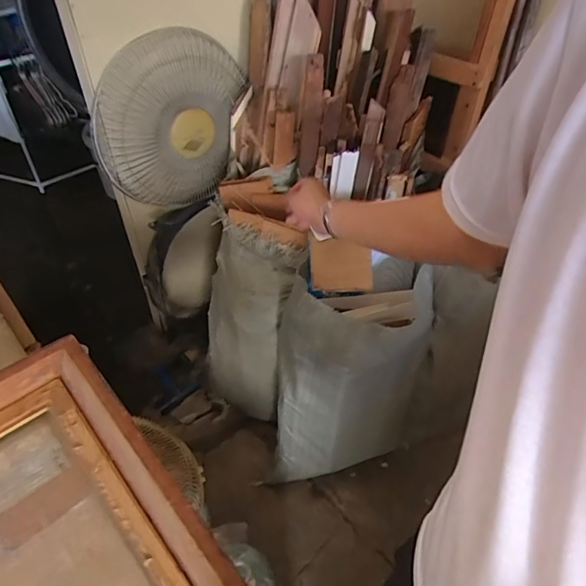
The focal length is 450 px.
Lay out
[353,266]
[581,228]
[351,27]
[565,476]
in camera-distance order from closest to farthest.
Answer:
1. [581,228]
2. [565,476]
3. [353,266]
4. [351,27]

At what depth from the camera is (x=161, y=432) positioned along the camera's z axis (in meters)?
1.060

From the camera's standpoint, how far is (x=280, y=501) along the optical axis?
50.87 inches

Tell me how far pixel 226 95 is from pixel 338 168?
15.02 inches

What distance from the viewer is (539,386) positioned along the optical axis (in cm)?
25.4

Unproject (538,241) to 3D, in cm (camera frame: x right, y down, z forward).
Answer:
(13.6, -2.9, 25.1)

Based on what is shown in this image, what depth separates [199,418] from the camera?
4.626 feet

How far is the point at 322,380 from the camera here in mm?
1044

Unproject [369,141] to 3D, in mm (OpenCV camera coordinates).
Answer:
(176, -349, 1039)

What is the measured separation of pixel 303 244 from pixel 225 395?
2.046ft

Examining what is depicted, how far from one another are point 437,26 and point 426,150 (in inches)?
11.64

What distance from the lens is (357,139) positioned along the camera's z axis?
107.0 cm

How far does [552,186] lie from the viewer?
23.9 centimetres

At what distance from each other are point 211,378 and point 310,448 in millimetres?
445

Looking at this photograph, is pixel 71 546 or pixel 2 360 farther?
pixel 2 360

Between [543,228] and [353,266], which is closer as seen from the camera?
[543,228]

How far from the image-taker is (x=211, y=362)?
54.37 inches

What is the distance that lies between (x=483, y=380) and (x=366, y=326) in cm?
52.8

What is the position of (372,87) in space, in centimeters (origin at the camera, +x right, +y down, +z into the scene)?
(19.3, -50.0, 109.8)

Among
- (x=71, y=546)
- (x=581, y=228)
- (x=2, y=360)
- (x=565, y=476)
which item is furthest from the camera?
(x=2, y=360)

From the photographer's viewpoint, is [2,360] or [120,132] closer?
[2,360]

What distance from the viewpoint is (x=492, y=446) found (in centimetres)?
30.2

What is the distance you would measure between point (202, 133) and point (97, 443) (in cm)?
84.4
